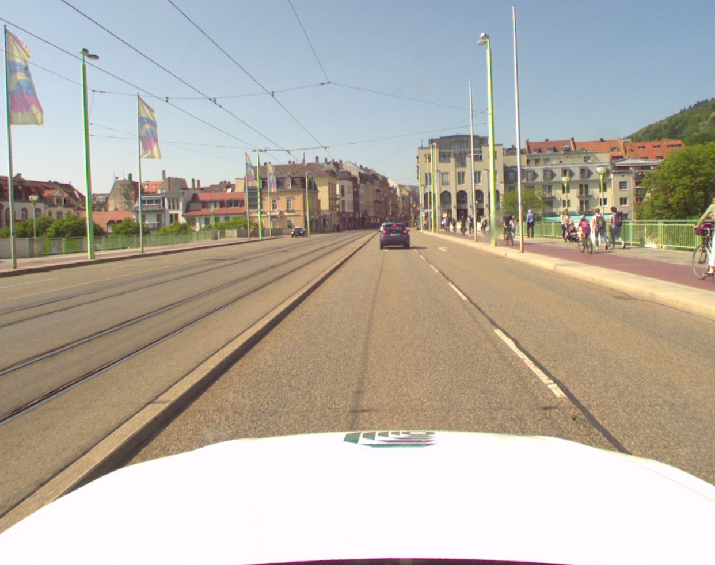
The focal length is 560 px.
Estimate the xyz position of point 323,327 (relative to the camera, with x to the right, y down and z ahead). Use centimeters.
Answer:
(-48, 62, 829)

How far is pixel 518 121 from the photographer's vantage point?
21722 millimetres

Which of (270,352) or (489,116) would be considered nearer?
(270,352)

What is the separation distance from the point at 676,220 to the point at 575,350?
15394 millimetres

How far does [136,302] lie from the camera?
11004 millimetres

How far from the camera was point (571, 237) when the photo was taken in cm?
2752

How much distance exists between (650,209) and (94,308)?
207ft

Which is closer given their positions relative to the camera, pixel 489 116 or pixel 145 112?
pixel 489 116

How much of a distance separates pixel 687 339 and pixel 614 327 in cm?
99

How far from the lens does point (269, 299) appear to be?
1068cm

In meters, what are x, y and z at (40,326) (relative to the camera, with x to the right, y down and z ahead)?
(-4.78, 0.62, 8.81)

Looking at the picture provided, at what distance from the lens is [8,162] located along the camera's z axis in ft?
75.7

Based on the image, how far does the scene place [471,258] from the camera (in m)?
22.8

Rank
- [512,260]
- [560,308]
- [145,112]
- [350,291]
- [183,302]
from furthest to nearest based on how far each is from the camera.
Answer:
[145,112], [512,260], [350,291], [183,302], [560,308]

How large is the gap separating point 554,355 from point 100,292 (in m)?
11.0

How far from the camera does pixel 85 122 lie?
28.8 metres

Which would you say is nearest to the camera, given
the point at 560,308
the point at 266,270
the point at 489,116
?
the point at 560,308

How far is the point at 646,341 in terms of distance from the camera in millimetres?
6742

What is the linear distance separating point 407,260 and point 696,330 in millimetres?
14749

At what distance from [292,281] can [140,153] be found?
83.5 ft

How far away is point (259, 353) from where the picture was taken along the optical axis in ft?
22.2

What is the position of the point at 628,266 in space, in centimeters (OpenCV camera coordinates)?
(691, -41, 1392)

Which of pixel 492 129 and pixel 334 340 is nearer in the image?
pixel 334 340
